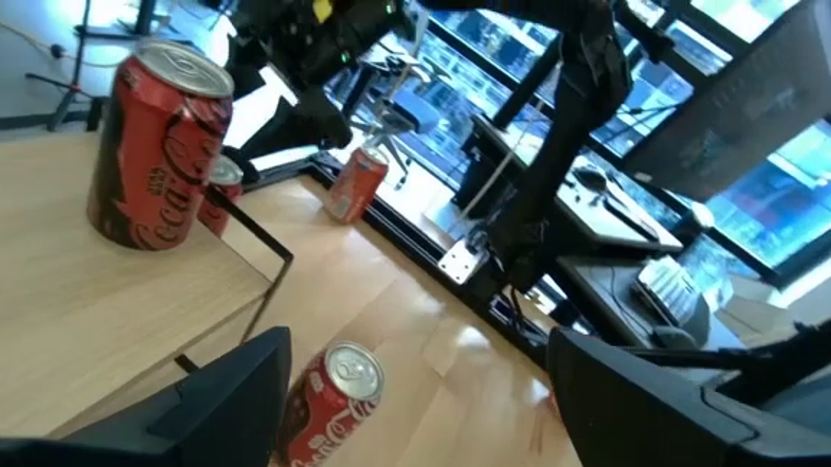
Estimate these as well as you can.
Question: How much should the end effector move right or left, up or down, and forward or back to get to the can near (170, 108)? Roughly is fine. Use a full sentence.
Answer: Relative to the gripper's fingertips, the can near (170, 108) is positioned 12cm to the left, 5cm up and 16cm forward.

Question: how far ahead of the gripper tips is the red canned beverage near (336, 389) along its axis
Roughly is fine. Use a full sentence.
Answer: The red canned beverage near (336, 389) lies ahead of the gripper tips, along the gripper axis, by 20cm.

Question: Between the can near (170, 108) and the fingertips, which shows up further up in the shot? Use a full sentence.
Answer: The can near (170, 108) is further up in the shot.

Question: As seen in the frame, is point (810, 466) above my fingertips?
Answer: No.

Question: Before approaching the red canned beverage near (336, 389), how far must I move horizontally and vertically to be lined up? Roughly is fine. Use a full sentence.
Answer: For a straight-on approach to the red canned beverage near (336, 389), shift the end effector 4cm to the left and 15cm down.

